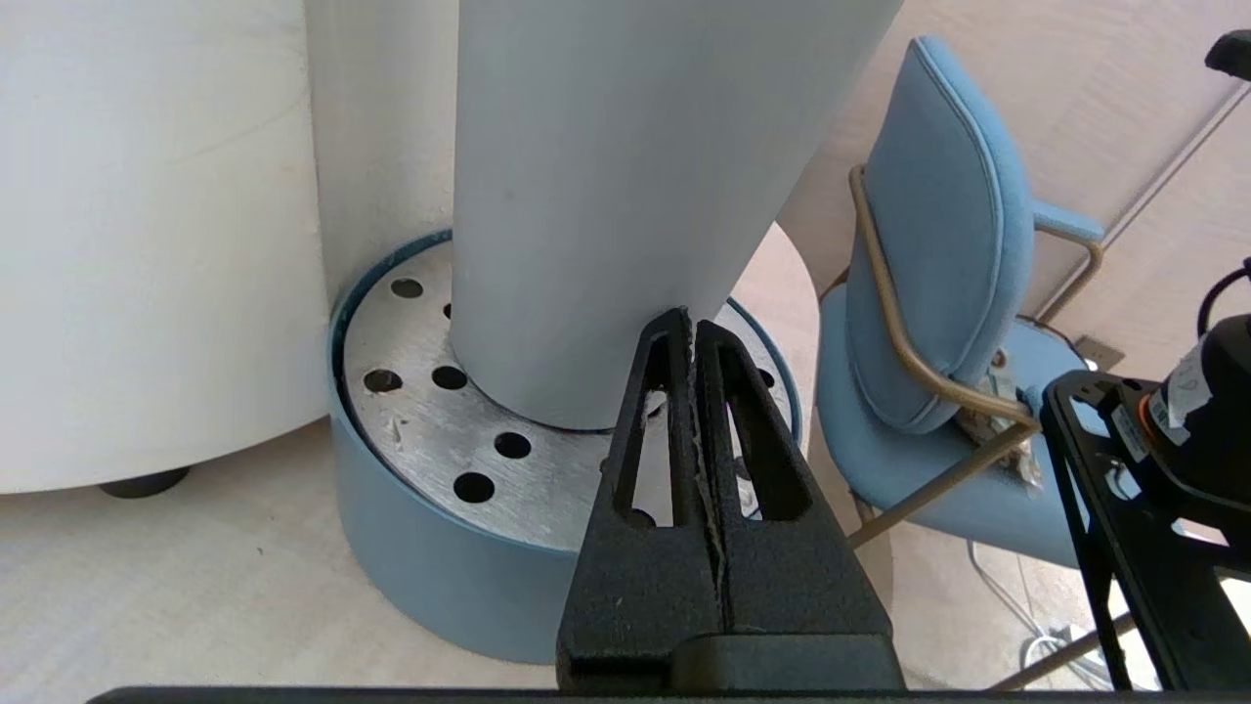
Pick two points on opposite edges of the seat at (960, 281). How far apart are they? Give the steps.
Actual size ≈ 48.8 cm
Edges: (940, 530), (977, 88)
Apparent size = √((977 - 940)² + (530 - 88)²) = 444 px
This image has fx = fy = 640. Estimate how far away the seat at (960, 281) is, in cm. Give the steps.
Depth = focal length · actual size / apparent size = 640 · 48.8 / 444 = 70.3 cm
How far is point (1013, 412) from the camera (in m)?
0.61
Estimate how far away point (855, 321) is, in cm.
83.6
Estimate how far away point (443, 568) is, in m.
0.15
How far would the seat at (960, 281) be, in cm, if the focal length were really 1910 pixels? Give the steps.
Depth = focal length · actual size / apparent size = 1910 · 48.8 / 444 = 209.9 cm
